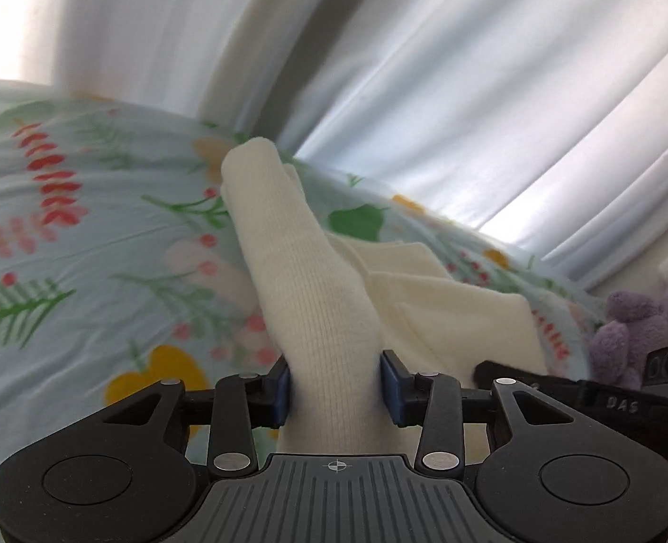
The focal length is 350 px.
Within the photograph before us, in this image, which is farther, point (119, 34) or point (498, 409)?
point (119, 34)

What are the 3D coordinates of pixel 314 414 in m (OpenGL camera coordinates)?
(-0.007, -0.050, -0.118)

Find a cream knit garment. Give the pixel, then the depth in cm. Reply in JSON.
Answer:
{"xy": [306, 263], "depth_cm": 14.2}

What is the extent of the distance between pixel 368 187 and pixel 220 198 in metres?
0.237

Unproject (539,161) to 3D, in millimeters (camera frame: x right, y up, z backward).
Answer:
(306, 164, -447)

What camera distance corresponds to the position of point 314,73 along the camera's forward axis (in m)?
0.336

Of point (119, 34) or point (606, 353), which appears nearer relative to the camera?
point (119, 34)

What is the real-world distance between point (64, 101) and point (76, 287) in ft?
0.694

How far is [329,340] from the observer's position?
0.415 feet

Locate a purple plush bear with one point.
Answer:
[657, 320]

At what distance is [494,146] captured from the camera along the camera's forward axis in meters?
0.434

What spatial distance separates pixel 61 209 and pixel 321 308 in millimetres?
215

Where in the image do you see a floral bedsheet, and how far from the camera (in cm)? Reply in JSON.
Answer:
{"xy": [50, 225], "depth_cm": 19.0}

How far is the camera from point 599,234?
596 millimetres

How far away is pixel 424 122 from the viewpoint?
0.401 m

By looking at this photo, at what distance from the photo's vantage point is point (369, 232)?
0.365 metres

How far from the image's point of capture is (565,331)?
17.81 inches

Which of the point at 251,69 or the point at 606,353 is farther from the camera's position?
the point at 606,353

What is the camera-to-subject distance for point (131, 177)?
9.87 inches

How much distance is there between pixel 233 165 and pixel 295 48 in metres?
0.224
